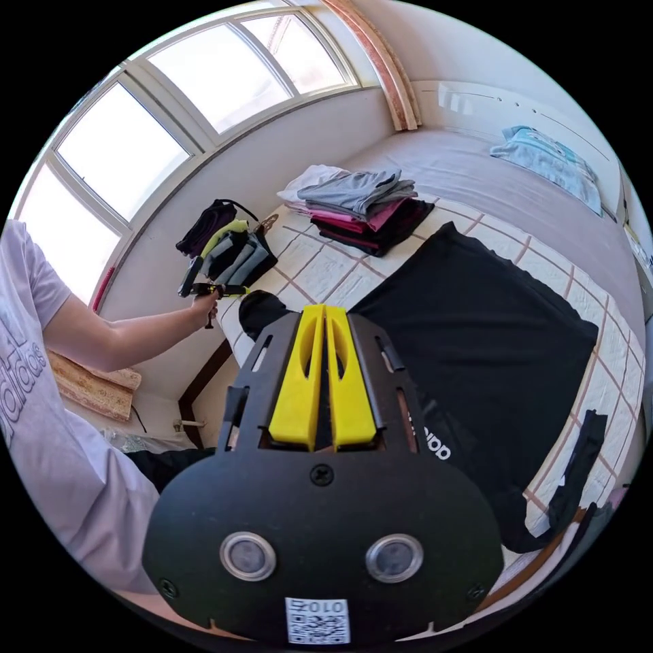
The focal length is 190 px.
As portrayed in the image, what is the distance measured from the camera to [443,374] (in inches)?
13.47

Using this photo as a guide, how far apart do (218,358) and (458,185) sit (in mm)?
1941

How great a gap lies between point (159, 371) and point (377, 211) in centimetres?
184.8

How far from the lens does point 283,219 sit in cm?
87.6

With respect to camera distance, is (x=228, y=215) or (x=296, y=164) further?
(x=296, y=164)

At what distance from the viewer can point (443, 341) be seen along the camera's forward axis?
1.204 ft

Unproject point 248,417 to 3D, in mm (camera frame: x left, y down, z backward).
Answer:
(29, 31, -62)

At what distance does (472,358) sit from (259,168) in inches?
50.03

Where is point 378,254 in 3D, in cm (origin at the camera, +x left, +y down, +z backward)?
(-14.9, -22.9, -52.7)

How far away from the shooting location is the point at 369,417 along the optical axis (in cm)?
6.4

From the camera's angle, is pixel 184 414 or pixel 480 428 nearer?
pixel 480 428

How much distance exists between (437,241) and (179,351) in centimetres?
172.1

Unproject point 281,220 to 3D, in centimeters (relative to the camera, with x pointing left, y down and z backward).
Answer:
(24.3, -58.2, -87.9)

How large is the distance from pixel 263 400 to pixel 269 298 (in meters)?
0.592

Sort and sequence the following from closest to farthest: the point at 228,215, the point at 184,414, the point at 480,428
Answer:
the point at 480,428
the point at 228,215
the point at 184,414

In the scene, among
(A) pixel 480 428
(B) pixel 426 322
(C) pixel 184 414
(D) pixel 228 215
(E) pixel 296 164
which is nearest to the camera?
(A) pixel 480 428

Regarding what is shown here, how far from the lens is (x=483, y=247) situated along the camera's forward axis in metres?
0.401

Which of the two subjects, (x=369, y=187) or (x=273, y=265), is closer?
(x=369, y=187)

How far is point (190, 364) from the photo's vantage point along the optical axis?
136.0 centimetres

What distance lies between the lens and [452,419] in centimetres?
30.3

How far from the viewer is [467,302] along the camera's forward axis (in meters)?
0.373

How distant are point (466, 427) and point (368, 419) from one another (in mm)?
367

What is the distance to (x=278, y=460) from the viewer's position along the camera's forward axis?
47 millimetres
